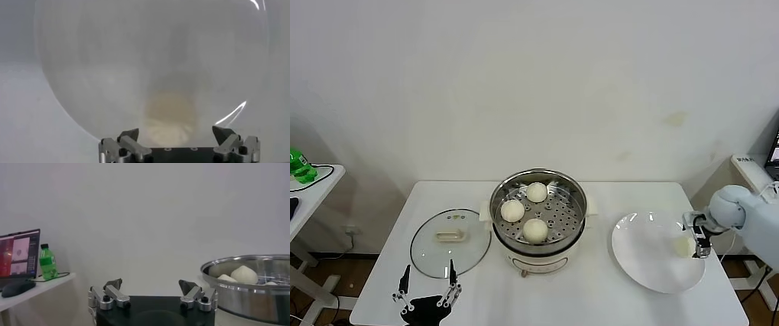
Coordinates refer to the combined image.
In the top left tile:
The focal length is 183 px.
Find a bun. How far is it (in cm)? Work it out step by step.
Pixel: (171, 118)
Opposite edges: (146, 119), (196, 119)
Size in the image = 196 - 146 = 50 px
Real size ≈ 8.3 cm
Distance from the camera = focal length × real size / size in the image = 183 × 8.3 / 50 = 30.4 cm
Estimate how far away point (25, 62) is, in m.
0.228
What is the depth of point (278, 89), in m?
0.333
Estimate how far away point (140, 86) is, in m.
0.269
